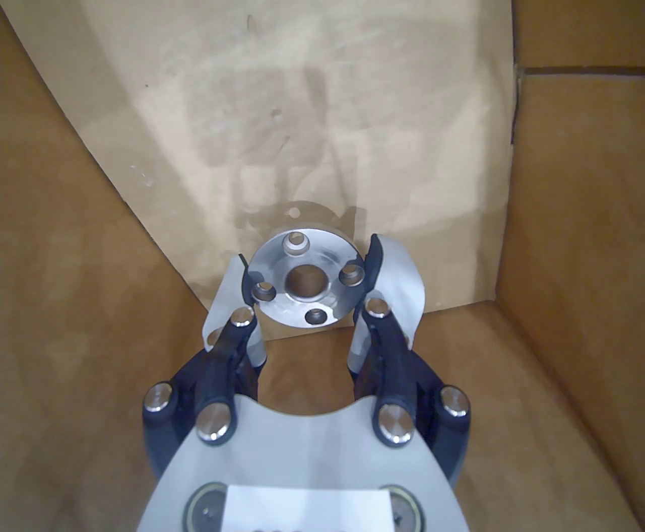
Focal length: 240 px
Give your best guess for how wide the round metal flange near x=308, y=274 is.
Answer: around 5.3 cm
